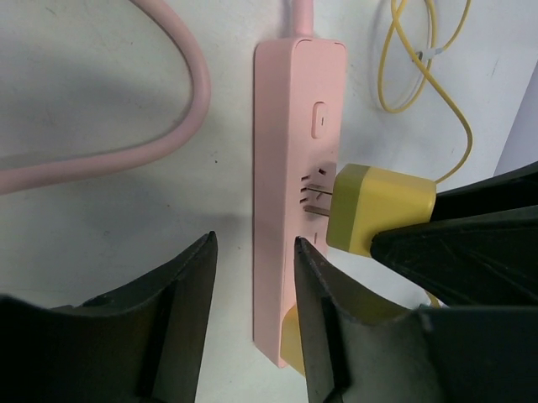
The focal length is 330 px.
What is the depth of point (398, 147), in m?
0.300
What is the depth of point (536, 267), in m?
0.121
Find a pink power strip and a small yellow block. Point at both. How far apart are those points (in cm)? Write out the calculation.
Pink power strip: pixel (299, 71), depth ≈ 14.7 cm
Small yellow block: pixel (376, 201), depth ≈ 14.7 cm
Difference across the image ≈ 6.7 cm
Depth difference = 14.7 - 14.7 = 0.0 cm
Distance = √(difference across the image² + depth difference²) = √(6.7² + 0.0²) = 6.7 cm
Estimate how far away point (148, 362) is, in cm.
6.6
